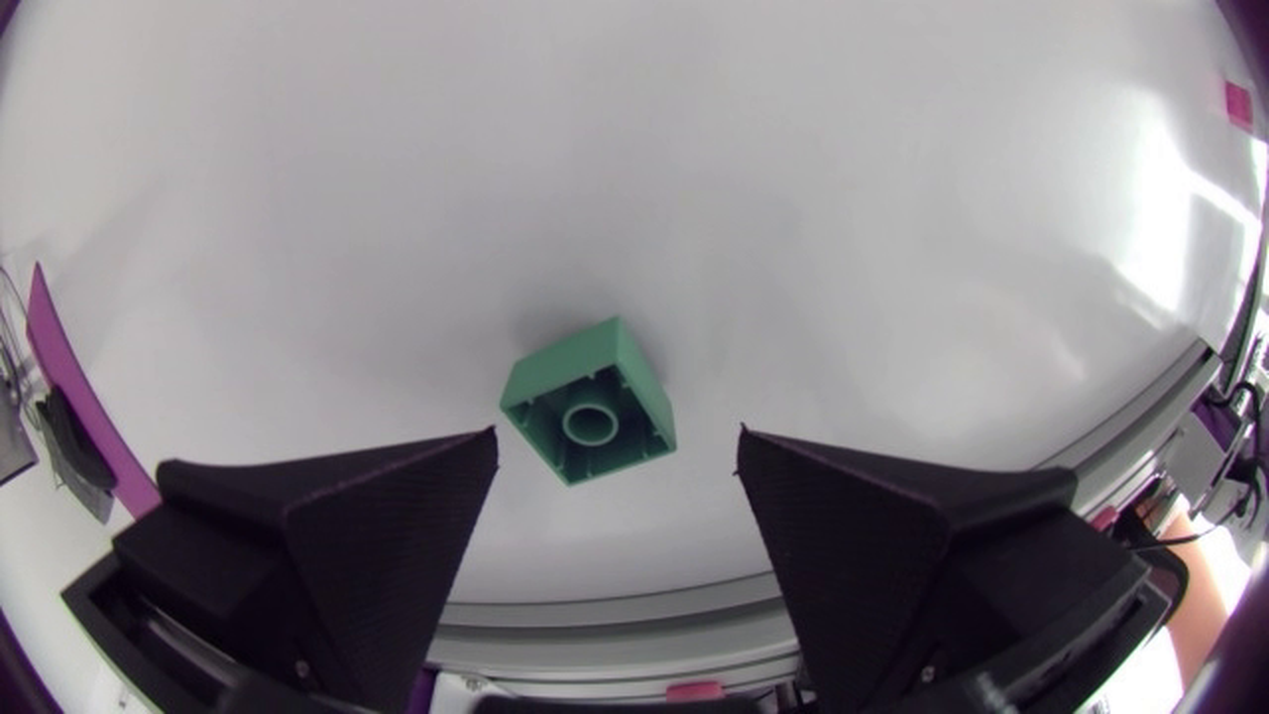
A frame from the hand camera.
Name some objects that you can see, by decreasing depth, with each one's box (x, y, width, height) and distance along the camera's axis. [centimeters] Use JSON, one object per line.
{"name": "pink sticky note", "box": [666, 682, 58, 20], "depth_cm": 16.6}
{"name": "green plastic block", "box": [500, 317, 176, 169], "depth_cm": 10.4}

